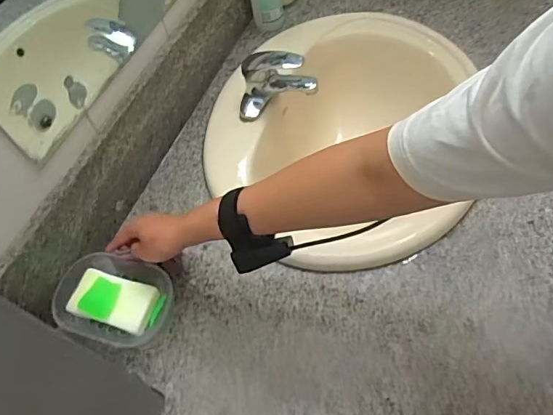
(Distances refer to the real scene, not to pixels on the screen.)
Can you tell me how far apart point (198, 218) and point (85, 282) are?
0.647 ft

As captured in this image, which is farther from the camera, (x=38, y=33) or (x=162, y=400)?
(x=38, y=33)

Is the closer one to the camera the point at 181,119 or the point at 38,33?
the point at 181,119

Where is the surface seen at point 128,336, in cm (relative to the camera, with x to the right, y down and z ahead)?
(-18.0, 15.2, 57.1)

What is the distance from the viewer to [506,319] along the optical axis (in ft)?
1.864

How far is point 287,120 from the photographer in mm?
797

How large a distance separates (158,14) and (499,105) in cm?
66.5

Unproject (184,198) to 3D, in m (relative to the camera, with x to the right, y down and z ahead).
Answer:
(-0.144, -0.019, 0.705)

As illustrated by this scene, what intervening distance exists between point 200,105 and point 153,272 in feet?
1.089

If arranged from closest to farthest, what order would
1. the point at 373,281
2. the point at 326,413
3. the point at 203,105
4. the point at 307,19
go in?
the point at 326,413 < the point at 373,281 < the point at 203,105 < the point at 307,19

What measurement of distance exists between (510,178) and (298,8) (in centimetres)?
71.1

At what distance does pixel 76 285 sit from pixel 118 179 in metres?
0.151

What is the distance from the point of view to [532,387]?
531 millimetres

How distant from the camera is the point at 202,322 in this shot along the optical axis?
60.5 centimetres

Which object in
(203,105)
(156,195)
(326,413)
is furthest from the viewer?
(203,105)

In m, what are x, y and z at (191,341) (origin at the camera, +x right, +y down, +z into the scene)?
(-0.108, 0.163, 0.595)

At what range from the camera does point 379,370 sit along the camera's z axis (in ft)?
1.826

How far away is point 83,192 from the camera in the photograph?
0.581 m

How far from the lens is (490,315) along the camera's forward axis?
1.874ft

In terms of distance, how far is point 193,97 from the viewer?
30.79 inches

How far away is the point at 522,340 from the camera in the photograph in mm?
555

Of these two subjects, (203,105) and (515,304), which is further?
(203,105)

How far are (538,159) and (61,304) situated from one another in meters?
0.549
